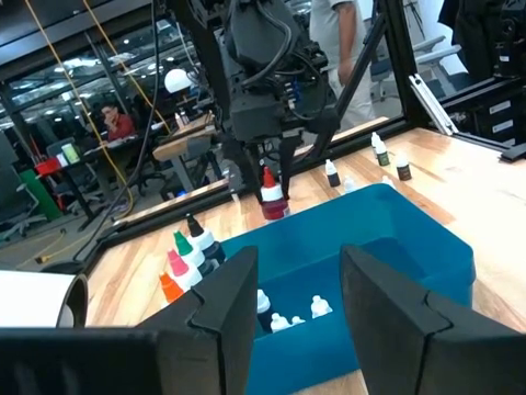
<question>The blue tray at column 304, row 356 closer than 14 cm to the fingertips? Write 1 for yes and 0 for no.</question>
<answer>0</answer>
<question>What's the remaining forward stroke to the red bottle in centimeters?</question>
<answer>About 32.5 cm</answer>
